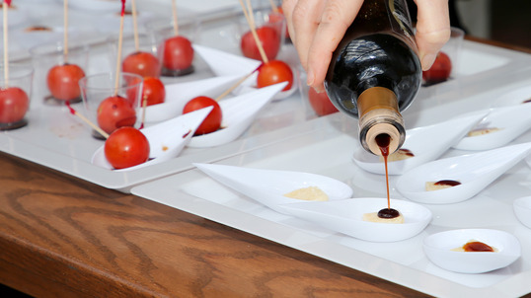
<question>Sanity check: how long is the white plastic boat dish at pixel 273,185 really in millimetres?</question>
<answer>96 mm</answer>
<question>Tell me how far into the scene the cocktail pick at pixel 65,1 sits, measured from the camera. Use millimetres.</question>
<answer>1031 mm</answer>
